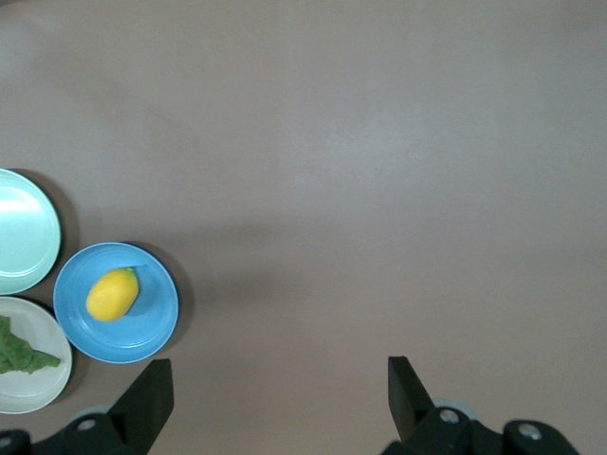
- Which word should go in the gap of 'in real life, the blue plate @ (152, 322) is ___ than the lemon', smaller or bigger?
A: bigger B: smaller
- A
- Which side of centre would the lemon appear on in a copy of this photo wrongly mirrored left-to-right once, right or left?
A: right B: left
- A
